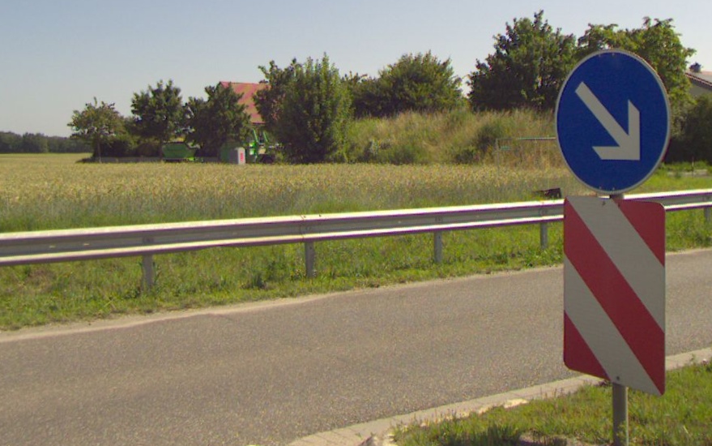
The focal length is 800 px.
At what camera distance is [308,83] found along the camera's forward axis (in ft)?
172

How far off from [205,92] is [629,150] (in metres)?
71.1

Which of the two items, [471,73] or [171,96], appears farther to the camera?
[171,96]

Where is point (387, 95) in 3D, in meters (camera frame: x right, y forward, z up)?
(2.44, 62.17, 9.57)

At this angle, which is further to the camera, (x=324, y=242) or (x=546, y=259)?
(x=324, y=242)

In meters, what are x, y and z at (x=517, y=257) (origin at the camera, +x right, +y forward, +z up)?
(1.75, 9.12, -0.34)

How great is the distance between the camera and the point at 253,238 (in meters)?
10.7

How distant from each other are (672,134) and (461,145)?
3232 cm

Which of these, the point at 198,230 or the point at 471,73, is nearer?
the point at 198,230

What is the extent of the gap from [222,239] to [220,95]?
64.2 metres

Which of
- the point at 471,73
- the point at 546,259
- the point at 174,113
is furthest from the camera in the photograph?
the point at 174,113

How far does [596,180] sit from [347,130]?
51.7 m

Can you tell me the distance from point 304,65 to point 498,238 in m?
43.2

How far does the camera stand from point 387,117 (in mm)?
61647

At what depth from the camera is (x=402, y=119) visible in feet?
169

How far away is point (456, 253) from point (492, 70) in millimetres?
47048

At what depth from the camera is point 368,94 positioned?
203 ft

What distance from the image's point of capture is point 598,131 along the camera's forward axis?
138 inches

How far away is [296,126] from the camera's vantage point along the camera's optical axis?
53369 mm

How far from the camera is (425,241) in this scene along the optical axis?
10.2m

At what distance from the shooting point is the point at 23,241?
996 centimetres

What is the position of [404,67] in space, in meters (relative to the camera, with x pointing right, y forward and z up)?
(3.81, 63.23, 11.85)

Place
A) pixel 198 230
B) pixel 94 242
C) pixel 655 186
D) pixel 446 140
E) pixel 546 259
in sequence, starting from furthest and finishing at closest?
pixel 446 140, pixel 198 230, pixel 94 242, pixel 546 259, pixel 655 186
